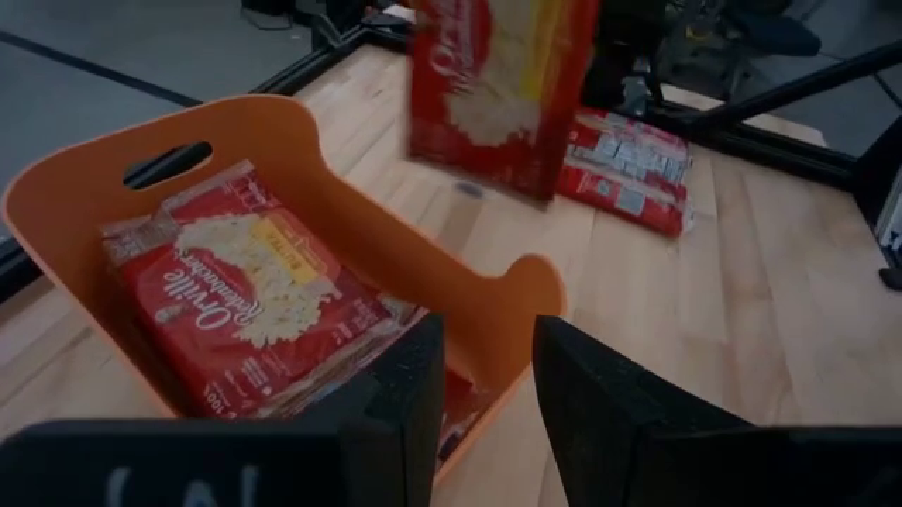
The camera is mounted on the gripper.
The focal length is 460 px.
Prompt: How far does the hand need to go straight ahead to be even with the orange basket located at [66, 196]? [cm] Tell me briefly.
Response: 15.5 cm along the approach axis.

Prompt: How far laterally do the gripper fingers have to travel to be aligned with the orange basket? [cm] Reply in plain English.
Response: 23.1 cm to the left to line up with the orange basket.

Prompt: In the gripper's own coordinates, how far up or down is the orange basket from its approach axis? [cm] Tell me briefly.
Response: 0.1 cm up in the wrist view.

